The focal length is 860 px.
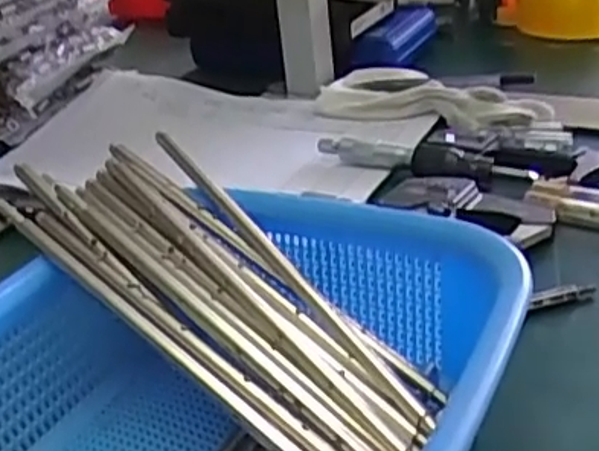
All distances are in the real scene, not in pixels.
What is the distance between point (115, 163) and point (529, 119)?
30.0cm

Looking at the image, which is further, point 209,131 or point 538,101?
point 209,131

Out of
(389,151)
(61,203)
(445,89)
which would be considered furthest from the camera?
(445,89)

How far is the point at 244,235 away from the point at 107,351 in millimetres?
86

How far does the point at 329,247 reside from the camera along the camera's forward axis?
1.279 ft

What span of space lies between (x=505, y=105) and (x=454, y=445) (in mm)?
379

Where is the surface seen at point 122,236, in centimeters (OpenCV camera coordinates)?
(-7.9, 0.5, 38.0)

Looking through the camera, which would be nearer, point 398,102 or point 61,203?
point 61,203

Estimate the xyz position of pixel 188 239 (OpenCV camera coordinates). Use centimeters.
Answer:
(-5.0, 0.7, 38.6)

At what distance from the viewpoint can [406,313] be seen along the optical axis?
1.261ft

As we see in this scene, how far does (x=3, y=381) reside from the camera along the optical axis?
358 millimetres

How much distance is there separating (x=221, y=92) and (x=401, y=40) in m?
0.15

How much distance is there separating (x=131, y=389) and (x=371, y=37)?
401mm

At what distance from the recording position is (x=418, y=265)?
37.1 centimetres

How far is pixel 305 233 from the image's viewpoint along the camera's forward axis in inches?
15.45

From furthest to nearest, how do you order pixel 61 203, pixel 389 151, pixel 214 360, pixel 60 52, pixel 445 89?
pixel 60 52 > pixel 445 89 > pixel 389 151 > pixel 61 203 > pixel 214 360

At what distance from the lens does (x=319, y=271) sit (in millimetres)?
400

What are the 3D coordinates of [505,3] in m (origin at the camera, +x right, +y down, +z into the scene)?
(0.184, -0.199, 0.783)

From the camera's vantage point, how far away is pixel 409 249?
0.37 metres

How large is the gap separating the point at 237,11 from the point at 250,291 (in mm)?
428

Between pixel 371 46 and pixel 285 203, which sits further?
pixel 371 46

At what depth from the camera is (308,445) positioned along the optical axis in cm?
32.0

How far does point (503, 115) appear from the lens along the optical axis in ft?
1.93
